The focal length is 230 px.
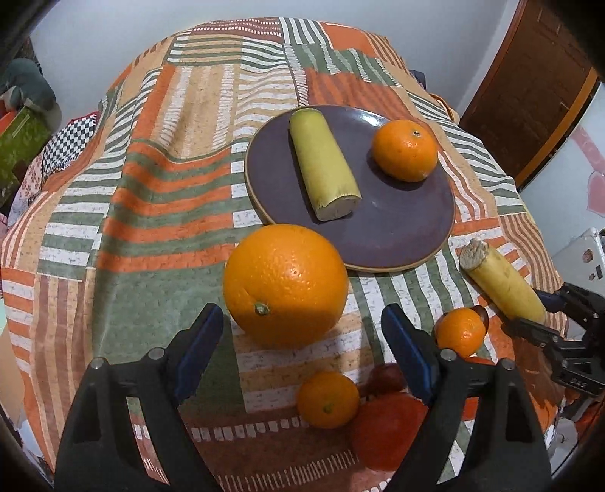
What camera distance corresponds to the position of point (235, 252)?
0.12 meters

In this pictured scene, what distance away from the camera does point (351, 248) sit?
158 mm

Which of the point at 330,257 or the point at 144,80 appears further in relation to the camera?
the point at 144,80

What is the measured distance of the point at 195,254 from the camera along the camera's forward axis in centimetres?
15.0

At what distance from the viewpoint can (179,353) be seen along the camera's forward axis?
0.227 feet

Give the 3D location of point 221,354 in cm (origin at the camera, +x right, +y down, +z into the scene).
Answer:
(-4.9, 6.6, 12.1)

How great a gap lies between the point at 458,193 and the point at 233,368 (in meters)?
0.26

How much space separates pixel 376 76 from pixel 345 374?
45.5 cm

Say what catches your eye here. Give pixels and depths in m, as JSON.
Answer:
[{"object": "large orange", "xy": [286, 284], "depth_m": 0.099}, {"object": "purple plate", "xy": [397, 235], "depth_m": 0.173}, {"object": "mandarin", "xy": [405, 150], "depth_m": 0.171}]

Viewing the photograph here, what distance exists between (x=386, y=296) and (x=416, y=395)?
0.295 feet

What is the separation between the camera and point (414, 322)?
14.1 centimetres

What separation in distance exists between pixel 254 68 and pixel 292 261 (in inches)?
12.94

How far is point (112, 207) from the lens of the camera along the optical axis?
125 millimetres

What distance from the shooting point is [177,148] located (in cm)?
19.3

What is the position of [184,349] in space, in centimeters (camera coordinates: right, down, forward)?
(-4.4, 3.9, 7.2)

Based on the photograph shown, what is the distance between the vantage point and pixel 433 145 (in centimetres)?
17.7

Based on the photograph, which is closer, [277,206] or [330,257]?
[330,257]
